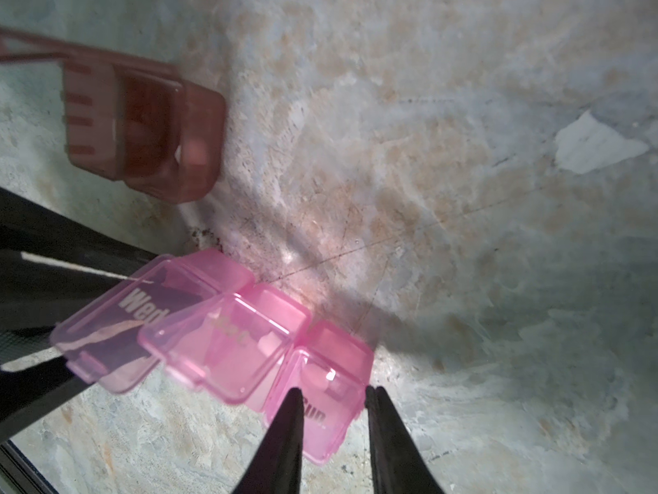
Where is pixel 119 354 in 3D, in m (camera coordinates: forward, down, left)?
(0.078, 0.028, 0.059)

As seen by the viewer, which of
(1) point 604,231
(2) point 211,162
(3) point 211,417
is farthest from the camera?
(3) point 211,417

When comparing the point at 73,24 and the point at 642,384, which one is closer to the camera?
the point at 642,384

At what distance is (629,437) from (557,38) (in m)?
0.118

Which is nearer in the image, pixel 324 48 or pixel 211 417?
pixel 324 48

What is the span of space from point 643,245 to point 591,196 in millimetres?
19

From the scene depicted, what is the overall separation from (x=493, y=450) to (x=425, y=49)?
0.134 meters

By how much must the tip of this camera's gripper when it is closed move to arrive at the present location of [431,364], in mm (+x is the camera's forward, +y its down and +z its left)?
(11, -8, -39)

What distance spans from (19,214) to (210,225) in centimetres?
5.8

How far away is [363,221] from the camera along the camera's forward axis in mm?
100

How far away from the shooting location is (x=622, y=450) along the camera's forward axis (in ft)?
0.307

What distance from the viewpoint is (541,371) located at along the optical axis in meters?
0.095

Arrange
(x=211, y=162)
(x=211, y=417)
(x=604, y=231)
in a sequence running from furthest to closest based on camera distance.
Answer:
1. (x=211, y=417)
2. (x=211, y=162)
3. (x=604, y=231)

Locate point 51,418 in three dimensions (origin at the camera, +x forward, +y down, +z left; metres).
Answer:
(0.207, 0.120, 0.209)

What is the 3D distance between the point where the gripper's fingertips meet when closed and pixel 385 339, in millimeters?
31

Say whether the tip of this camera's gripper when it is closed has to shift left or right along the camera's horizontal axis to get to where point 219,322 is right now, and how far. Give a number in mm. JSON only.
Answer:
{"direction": "left", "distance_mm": 38}

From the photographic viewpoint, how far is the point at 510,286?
0.091 metres

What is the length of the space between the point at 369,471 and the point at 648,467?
98mm

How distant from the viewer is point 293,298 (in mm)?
117

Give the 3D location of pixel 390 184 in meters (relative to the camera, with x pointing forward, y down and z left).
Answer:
(0.095, -0.020, -0.021)

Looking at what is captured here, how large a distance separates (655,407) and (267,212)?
14.2 cm

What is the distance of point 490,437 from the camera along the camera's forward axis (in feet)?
0.349

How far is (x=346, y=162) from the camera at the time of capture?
97mm

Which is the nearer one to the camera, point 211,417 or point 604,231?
point 604,231

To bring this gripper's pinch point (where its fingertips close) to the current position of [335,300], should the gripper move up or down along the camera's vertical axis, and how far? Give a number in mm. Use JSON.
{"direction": "up", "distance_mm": 30}

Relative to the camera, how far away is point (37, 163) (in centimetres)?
14.6

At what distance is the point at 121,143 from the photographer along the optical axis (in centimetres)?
9.9
